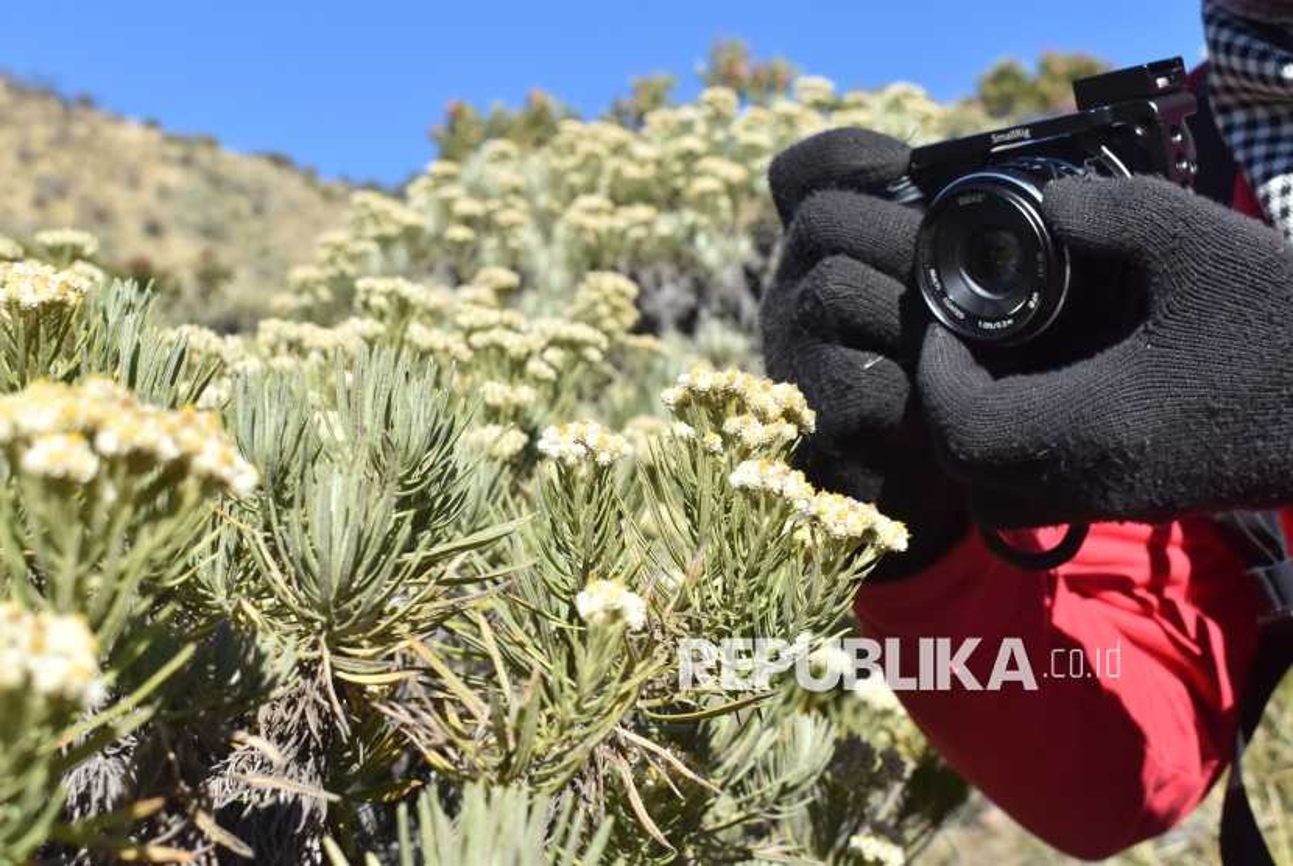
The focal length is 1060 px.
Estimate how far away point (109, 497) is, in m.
0.203
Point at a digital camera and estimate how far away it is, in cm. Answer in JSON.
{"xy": [1004, 204], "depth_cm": 38.6}
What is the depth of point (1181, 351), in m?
0.346
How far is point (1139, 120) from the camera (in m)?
0.401
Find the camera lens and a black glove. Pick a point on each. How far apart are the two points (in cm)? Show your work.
Camera lens: at (994, 253), depth ≈ 39.9 cm
Black glove: at (857, 335), depth ≈ 41.0 cm
Offset in the image plane ≈ 5.8 cm
Depth offset = 41.0 - 39.9 = 1.1 cm
Total distance = √(offset in the image plane² + depth offset²) = √(5.8² + 1.1²) = 5.9 cm
